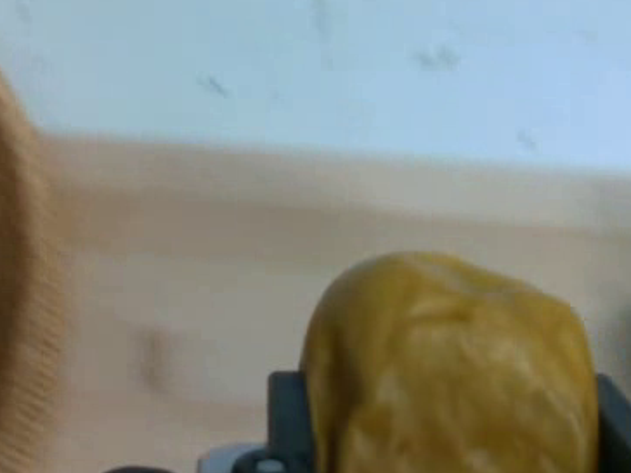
So how far away from us is the yellow-brown potato @ (455, 409) in this picture, in cm? Just the number.
15.4
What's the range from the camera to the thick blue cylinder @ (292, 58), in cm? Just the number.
not in frame
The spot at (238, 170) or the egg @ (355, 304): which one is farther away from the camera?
no egg in view
